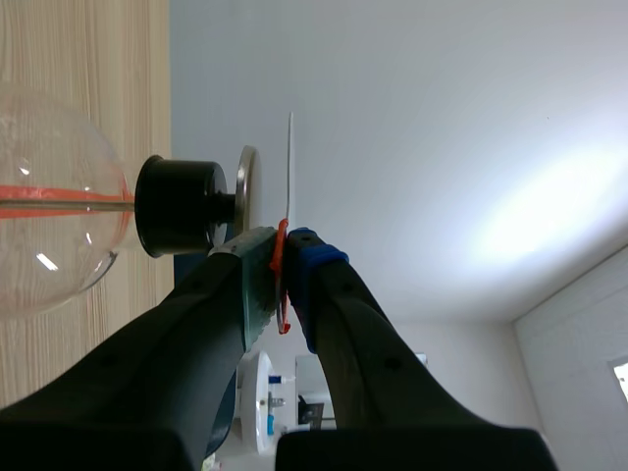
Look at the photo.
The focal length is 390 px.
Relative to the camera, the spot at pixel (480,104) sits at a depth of 118.4 cm.
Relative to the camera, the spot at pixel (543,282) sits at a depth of 224.9 cm.
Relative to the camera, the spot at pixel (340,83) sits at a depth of 111.2 cm.
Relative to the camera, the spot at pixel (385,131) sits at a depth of 127.5 cm.
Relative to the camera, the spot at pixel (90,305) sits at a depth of 31.6 cm.
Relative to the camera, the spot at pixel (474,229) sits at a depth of 177.4 cm.
